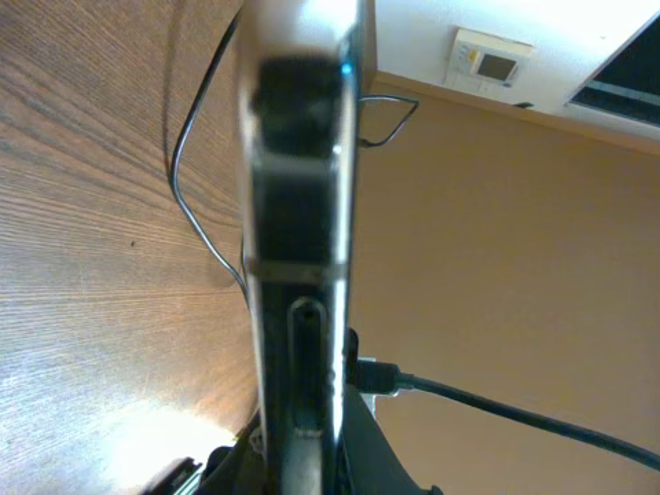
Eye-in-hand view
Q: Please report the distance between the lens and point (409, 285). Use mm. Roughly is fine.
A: 879 mm.
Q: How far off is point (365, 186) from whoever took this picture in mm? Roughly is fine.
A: 926 mm.
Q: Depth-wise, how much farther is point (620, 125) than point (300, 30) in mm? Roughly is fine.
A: 848 mm.
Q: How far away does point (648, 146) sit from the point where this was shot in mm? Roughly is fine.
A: 872 mm.
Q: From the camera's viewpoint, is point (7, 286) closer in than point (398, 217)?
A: Yes.
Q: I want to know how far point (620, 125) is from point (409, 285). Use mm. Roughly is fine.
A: 528 mm.
